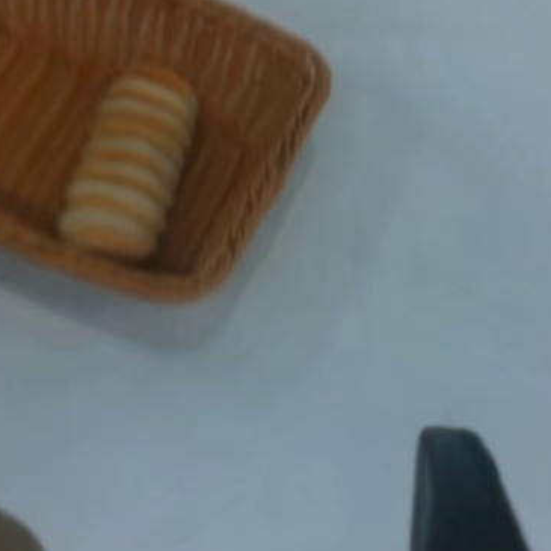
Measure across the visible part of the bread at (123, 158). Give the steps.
True size: about 5.9 cm
Edges: (85, 146), (179, 176)
Apparent size = sqrt((179 - 85)^2 + (176 - 146)^2) = 99 px
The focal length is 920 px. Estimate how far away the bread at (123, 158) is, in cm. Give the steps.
Distance from the camera = focal length * true size / apparent size = 920 * 5.9 / 99 = 54.8 cm
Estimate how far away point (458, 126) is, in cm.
66.0
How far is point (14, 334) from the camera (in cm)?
57.0
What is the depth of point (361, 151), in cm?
64.4
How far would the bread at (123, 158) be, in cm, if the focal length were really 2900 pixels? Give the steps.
Distance from the camera = focal length * true size / apparent size = 2900 * 5.9 / 99 = 172.8 cm
